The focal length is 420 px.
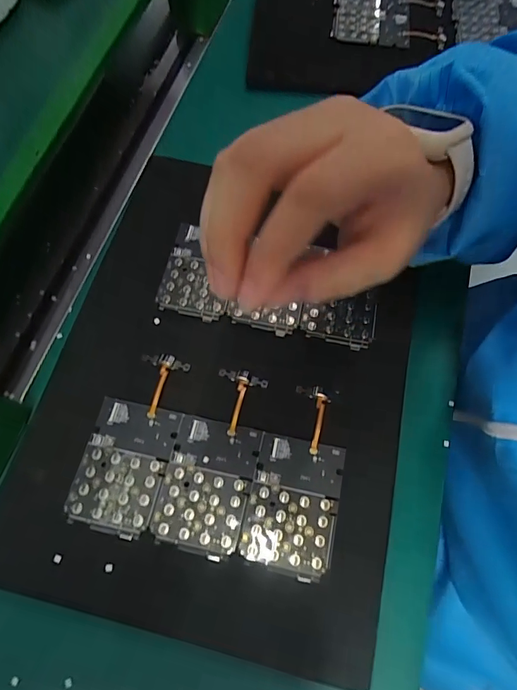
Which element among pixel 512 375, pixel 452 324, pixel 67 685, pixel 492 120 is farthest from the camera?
pixel 452 324

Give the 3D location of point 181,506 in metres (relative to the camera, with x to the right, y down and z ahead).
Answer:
(-0.048, 0.101, 0.264)

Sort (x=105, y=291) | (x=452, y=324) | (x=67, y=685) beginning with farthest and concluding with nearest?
(x=105, y=291) → (x=452, y=324) → (x=67, y=685)

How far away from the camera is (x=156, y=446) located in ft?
0.909

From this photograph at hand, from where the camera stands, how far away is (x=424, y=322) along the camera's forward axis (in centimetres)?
31.3

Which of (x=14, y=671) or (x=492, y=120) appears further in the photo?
(x=14, y=671)

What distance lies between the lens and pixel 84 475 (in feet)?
0.885

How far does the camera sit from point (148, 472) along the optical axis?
0.889 ft

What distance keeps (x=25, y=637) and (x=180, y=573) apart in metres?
0.093

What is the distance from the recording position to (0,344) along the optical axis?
0.320 m

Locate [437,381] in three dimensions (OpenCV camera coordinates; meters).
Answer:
(0.133, 0.027, 0.309)

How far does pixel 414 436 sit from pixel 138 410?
0.196m

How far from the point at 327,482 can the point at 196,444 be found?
89 mm

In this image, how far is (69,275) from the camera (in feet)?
1.107

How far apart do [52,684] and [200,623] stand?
0.283ft

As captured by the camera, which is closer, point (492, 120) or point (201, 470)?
point (492, 120)

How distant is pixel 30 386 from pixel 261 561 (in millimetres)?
201

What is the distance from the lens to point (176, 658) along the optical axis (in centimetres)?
25.4

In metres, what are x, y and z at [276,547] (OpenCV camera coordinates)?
(0.011, 0.123, 0.255)

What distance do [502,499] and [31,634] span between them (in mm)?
284

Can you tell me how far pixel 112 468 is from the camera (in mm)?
271

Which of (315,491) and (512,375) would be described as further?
(315,491)

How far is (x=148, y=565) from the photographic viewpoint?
0.281 metres
